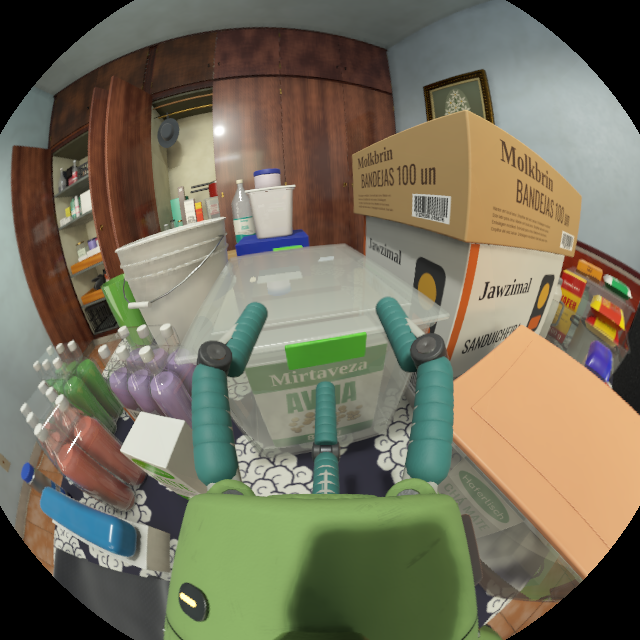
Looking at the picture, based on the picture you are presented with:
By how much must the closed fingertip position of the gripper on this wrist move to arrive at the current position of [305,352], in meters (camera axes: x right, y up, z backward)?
(-0.014, -0.010, -0.052)

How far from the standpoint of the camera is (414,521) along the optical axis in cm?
2.5

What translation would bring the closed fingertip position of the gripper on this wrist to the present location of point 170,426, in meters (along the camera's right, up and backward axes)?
(-0.163, -0.099, -0.055)

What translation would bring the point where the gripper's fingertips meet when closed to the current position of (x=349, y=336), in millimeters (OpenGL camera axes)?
(23, 3, -55)

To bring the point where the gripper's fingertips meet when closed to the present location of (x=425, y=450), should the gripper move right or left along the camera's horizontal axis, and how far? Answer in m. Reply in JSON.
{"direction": "right", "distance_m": 0.027}

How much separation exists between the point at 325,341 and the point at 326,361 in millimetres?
21

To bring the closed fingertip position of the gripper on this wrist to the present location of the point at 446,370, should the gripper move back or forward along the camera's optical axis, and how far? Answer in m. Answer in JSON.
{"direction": "back", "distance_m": 0.063}

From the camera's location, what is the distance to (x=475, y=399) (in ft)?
0.492

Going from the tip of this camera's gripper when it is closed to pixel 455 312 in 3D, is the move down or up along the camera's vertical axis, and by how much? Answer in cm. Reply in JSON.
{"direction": "up", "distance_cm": 2.6}

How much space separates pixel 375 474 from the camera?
0.278 m

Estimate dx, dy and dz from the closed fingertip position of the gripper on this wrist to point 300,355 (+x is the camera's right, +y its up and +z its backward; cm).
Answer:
(-1.8, -1.3, -5.3)

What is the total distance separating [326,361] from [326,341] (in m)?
0.021

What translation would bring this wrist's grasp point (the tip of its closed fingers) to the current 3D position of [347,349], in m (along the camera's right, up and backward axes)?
(0.022, -0.009, -0.061)

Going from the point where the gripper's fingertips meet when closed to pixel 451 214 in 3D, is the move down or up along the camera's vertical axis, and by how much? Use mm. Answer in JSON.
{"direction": "up", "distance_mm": 133}

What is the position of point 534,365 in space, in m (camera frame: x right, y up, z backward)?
(0.243, -0.051, -0.165)

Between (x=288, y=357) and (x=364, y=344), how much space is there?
66 millimetres

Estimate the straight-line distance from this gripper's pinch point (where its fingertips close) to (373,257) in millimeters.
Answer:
394

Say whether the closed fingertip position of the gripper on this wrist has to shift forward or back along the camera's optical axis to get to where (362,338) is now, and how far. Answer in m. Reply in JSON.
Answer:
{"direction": "forward", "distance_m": 0.058}

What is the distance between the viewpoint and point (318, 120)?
1.340 meters

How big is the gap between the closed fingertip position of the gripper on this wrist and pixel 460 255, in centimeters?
20.8
